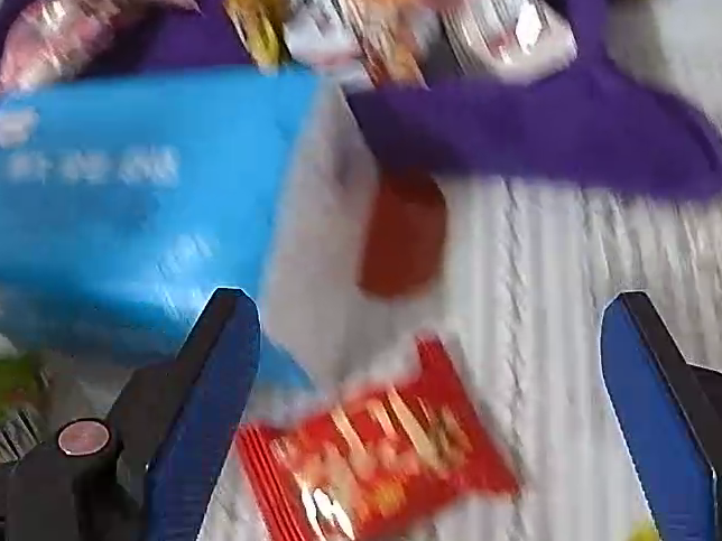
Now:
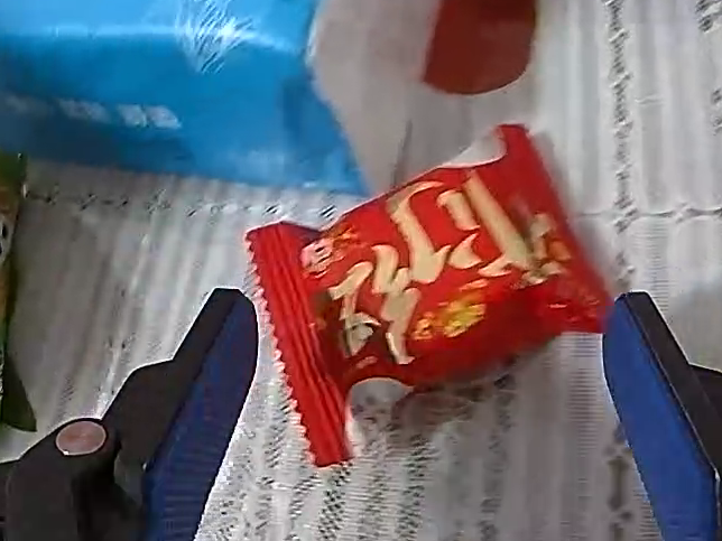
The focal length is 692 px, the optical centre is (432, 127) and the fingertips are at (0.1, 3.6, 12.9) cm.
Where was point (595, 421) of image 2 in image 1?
out of view
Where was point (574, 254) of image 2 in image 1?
[476, 441]
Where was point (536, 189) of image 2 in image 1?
[444, 391]
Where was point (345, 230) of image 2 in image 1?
[302, 431]
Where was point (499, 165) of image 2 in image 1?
[413, 376]
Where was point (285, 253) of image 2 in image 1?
[260, 446]
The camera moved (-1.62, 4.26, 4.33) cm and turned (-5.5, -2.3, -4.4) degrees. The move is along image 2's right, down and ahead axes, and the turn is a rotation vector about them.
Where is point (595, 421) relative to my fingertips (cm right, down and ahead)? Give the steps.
Match in image 1: out of view, so can't triangulate
Estimated depth ~ 12.5 cm
Right of the camera ~ 3.2 cm
Down from the camera ~ 5.8 cm
Offset = (right, down, depth) - fingertips = (3.2, 5.8, 12.5) - (0.1, 3.6, 12.9) = (3.1, 2.2, -0.4) cm
Would the fingertips close on that exact spot? no
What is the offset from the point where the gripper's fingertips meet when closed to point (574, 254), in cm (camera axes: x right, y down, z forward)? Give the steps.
Match in image 1: (476, 441)
Lens distortion: too large to triangulate
Estimated depth ~ 13.8 cm
Right of the camera = (x - centre x) * depth / focal length = (574 - 432) * 13.8 / 692 = 2.8 cm
Down from the camera = (y - centre y) * depth / focal length = (254 - 127) * 13.8 / 692 = 2.5 cm
Offset = (right, down, depth) - fingertips = (2.8, 2.5, 13.8) - (0.1, 3.6, 12.9) = (2.7, -1.1, 0.9) cm
Would the fingertips close on that exact spot? maybe
